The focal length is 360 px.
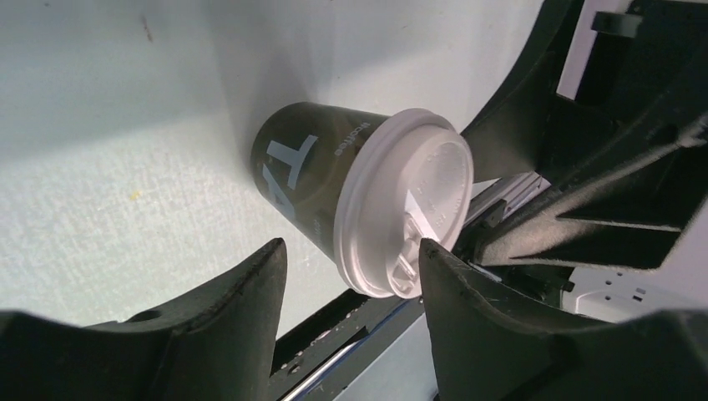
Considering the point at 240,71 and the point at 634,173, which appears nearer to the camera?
the point at 634,173

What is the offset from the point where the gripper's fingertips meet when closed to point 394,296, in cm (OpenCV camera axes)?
(4.8, 9.6, 28.1)

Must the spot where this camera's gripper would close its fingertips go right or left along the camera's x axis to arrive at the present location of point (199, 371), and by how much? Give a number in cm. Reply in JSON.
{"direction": "left", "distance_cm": 2.7}

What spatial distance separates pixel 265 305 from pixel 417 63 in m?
0.244

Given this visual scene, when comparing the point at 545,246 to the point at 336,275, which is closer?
the point at 545,246

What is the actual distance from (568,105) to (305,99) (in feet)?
0.497

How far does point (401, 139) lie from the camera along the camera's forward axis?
144 mm

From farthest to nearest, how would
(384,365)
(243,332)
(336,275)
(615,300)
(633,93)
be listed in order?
(384,365) > (615,300) > (336,275) > (633,93) > (243,332)

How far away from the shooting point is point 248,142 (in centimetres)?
20.4

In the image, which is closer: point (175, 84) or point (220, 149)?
point (175, 84)

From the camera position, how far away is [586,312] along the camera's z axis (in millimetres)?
412

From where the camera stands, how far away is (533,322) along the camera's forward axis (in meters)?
0.064

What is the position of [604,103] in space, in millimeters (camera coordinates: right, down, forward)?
(129, -51, 184)

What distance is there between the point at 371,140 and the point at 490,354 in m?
0.094

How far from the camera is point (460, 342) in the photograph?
88 millimetres

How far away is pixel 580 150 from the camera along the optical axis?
7.66 inches

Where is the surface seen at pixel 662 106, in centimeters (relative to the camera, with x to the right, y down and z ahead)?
(11.2, -3.5, 13.0)

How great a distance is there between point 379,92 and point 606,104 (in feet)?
0.478

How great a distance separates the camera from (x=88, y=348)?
0.043 meters

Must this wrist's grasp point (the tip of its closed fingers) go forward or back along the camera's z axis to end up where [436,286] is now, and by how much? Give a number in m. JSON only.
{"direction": "back", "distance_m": 0.035}

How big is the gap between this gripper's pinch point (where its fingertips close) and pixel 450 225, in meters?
0.057

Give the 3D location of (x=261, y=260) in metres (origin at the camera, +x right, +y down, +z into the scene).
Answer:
(-0.030, 0.018, 0.114)

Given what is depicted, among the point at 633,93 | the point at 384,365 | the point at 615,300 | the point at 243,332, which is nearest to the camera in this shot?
the point at 243,332

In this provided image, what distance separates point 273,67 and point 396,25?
0.353 feet

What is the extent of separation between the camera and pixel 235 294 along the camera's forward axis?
87mm

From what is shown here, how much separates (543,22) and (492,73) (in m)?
0.217

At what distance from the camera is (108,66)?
0.143 metres
